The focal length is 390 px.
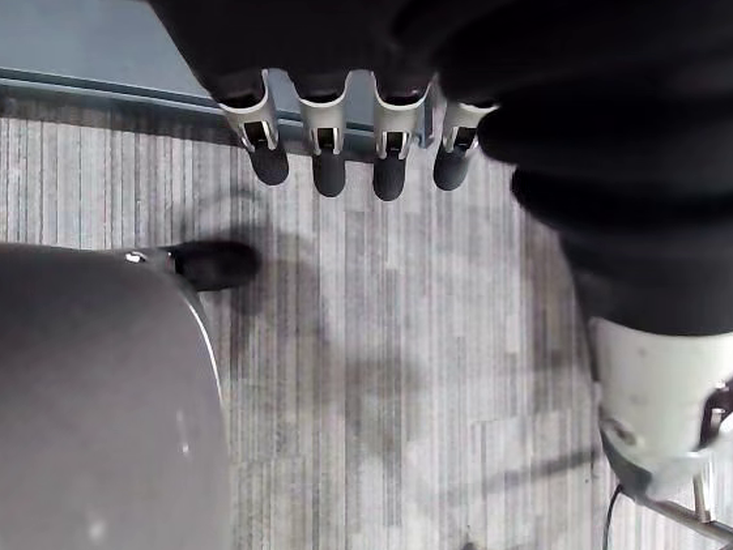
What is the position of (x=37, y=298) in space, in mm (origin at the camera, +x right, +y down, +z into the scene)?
(-111, 8, 137)

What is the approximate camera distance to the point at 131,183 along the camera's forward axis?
1.757ft

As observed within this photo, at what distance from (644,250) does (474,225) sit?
25.91 inches

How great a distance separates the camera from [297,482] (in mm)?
596

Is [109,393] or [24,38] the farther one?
[24,38]

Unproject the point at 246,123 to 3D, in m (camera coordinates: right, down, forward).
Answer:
(-0.040, -0.050, 0.134)

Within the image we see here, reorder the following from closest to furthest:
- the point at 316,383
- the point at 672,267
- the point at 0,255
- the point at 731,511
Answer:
the point at 672,267 < the point at 0,255 < the point at 316,383 < the point at 731,511

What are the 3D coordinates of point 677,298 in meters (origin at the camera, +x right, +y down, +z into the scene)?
(0.058, 0.004, 0.073)

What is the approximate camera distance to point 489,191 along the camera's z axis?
0.715m

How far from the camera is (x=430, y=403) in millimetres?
667

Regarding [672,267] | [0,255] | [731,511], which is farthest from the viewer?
[731,511]

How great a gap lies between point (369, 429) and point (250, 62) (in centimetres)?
62.2

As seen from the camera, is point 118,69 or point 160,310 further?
point 118,69

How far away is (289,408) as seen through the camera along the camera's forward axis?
594 mm

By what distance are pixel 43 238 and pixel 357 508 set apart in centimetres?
58.1

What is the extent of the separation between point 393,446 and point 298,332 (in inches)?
9.79

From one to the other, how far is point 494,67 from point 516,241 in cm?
71.8

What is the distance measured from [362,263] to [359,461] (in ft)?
1.042

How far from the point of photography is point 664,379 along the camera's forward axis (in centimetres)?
8.9

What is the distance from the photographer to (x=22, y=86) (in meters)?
0.382

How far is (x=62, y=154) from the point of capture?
20.17 inches

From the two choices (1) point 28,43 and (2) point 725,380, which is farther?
(1) point 28,43

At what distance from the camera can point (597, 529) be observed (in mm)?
780
